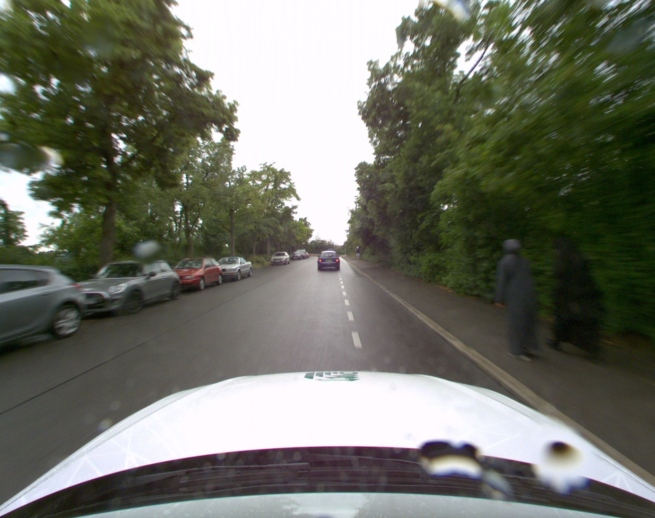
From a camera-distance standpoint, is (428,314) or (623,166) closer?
(623,166)

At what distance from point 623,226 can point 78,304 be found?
9.50m

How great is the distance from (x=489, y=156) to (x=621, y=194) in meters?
1.86

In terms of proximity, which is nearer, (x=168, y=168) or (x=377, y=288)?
(x=168, y=168)

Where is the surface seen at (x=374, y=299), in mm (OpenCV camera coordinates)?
(1453, 1215, 10081)

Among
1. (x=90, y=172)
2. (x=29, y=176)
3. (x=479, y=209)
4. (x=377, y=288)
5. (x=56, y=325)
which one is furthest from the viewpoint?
(x=29, y=176)

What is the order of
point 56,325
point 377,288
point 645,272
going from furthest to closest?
1. point 377,288
2. point 56,325
3. point 645,272

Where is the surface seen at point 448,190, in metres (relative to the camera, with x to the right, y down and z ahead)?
(2.66, -1.49, 7.11)

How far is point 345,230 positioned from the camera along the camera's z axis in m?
63.7

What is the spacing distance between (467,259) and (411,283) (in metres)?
5.34

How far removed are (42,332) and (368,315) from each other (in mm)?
6342

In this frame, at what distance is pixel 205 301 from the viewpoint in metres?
10.3

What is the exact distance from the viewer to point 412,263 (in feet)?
53.6

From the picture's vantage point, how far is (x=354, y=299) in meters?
10.1

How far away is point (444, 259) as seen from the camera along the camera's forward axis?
11430mm

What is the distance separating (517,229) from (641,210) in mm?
3258

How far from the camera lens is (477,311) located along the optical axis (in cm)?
722

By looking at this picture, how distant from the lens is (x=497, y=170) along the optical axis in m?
5.47

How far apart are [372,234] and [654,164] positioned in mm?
19326

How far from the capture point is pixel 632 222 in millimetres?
4445

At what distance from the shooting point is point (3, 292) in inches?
209

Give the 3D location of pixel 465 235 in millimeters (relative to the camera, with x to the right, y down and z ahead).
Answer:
(3517, -602, 8326)
